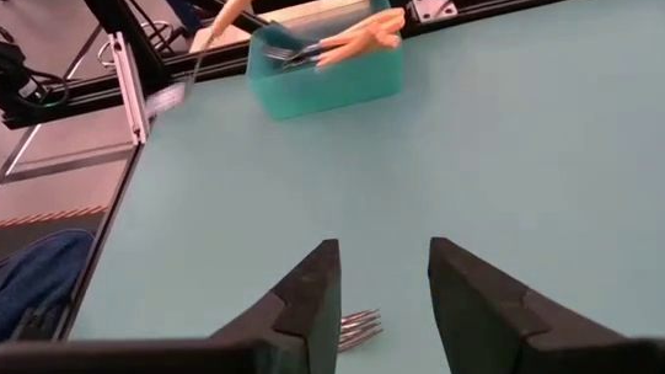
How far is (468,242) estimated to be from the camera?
342mm

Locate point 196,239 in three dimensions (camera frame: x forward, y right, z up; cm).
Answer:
(41.7, -14.2, -5.4)

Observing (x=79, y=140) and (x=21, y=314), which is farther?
(x=79, y=140)

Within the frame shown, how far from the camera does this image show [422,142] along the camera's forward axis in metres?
0.431

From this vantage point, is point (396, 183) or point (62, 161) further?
point (62, 161)

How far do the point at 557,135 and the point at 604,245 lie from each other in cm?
12.7

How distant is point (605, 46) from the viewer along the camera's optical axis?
459 mm

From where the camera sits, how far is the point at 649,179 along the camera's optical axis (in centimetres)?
33.9

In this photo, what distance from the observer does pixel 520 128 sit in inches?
16.14

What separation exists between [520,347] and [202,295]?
35.4 centimetres

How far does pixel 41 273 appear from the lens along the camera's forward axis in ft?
1.417

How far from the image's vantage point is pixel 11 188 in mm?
1980

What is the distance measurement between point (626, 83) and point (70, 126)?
2453 mm

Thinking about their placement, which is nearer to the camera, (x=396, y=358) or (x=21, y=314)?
(x=396, y=358)

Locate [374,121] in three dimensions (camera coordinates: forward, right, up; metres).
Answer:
(0.469, 0.049, 0.077)

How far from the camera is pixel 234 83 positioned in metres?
0.593

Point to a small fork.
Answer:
(359, 327)

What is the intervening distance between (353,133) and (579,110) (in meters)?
0.239
